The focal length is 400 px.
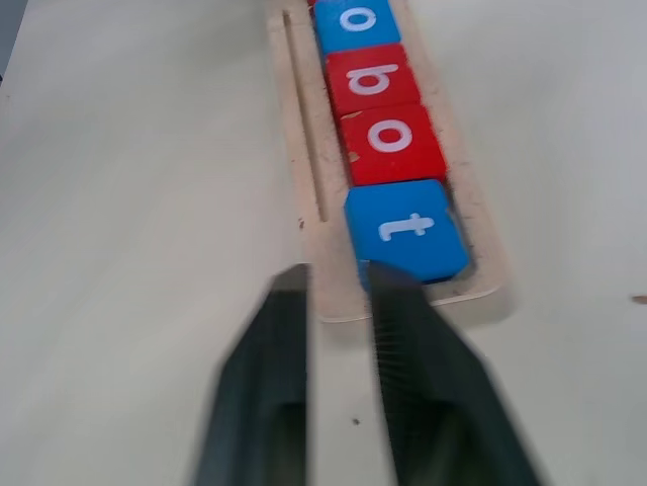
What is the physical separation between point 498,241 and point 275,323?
8.5cm

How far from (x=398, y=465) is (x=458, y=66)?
14.8cm

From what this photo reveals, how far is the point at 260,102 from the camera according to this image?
6.31 inches

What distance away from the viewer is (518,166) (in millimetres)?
138

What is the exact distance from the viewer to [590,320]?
117 millimetres

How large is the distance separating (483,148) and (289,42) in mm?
94

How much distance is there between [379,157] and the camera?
0.13m

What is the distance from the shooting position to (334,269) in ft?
0.41

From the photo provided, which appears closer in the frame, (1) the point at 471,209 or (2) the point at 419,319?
(2) the point at 419,319

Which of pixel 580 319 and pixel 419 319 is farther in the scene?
pixel 580 319

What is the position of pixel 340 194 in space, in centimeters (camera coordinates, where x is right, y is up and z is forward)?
(0.7, 1.6, 13.7)

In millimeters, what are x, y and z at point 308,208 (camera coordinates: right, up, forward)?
(-3, 12, 136)

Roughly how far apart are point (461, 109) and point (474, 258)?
0.06 m

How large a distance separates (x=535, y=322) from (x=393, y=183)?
59 mm

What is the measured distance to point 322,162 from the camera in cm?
14.3

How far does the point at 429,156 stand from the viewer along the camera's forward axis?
0.427 feet

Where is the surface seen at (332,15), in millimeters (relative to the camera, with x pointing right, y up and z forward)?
(6, 94, 165)

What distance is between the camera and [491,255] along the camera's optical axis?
0.12 meters

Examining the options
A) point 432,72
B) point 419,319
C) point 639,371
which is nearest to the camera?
point 419,319

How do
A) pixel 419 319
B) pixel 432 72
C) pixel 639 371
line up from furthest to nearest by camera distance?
pixel 432 72, pixel 639 371, pixel 419 319

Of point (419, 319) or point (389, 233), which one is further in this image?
point (389, 233)

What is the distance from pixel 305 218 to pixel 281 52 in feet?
0.26

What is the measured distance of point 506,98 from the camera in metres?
0.15
